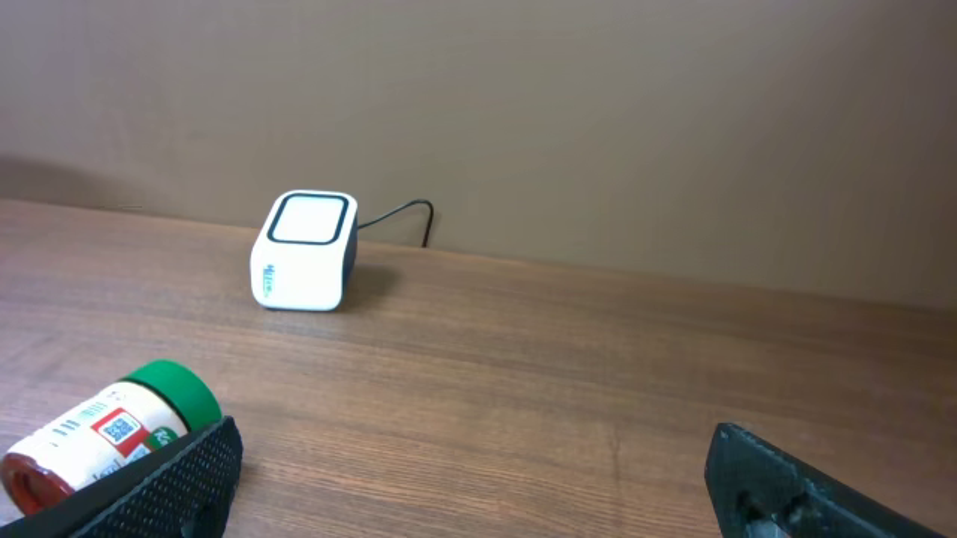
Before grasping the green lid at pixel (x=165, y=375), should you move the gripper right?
No
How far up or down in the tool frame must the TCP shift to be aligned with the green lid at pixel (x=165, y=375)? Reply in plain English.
It's 0.107 m down in the gripper's frame.
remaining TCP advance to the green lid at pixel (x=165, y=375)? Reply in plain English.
0.161 m or so.
